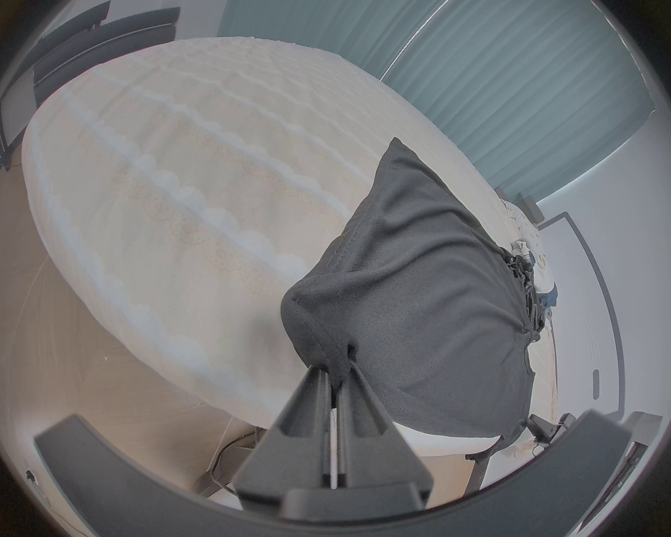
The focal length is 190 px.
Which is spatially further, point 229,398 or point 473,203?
point 473,203

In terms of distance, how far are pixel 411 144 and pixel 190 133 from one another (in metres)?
0.440

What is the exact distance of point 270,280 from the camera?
0.110m

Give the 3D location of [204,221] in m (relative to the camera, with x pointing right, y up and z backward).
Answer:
(-0.084, 0.030, -0.101)

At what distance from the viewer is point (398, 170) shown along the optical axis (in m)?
0.248

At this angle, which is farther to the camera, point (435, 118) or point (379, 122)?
point (435, 118)

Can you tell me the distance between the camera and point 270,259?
0.377ft

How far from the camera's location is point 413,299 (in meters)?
0.159

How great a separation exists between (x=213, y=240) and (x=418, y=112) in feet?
3.857

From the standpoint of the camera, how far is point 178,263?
0.281 feet

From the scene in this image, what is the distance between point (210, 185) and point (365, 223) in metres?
0.128

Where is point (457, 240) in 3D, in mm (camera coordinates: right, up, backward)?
(177, 40, -239)

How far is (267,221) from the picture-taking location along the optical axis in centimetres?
12.4

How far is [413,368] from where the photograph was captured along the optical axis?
134mm

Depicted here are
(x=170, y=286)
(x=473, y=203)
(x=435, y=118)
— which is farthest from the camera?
(x=435, y=118)

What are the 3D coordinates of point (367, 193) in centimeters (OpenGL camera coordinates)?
(3.6, 8.2, -19.6)

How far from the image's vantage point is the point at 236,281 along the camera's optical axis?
3.92 inches

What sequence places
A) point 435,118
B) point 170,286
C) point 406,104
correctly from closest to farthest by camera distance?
point 170,286 < point 406,104 < point 435,118

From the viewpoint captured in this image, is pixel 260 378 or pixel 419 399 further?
pixel 419 399

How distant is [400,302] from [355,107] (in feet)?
1.312

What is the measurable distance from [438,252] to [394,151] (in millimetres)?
200

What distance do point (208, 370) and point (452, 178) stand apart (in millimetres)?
613

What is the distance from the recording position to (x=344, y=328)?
0.124 metres
